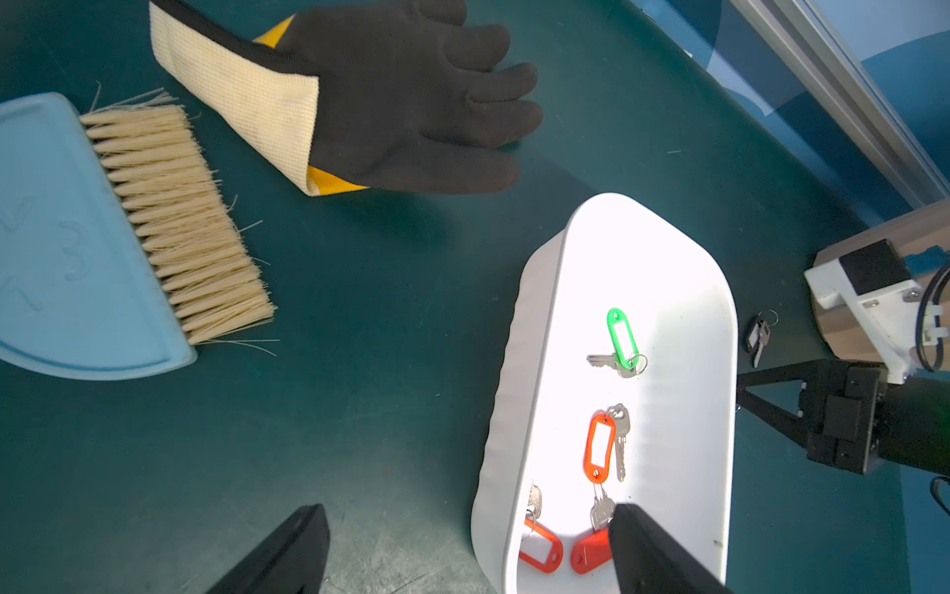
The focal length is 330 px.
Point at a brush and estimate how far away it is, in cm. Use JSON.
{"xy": [174, 222], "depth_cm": 15.5}
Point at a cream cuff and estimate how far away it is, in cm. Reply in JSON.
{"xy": [248, 100], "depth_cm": 15.7}
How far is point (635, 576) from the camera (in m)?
0.08
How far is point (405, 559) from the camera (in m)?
0.19
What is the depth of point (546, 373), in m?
0.16
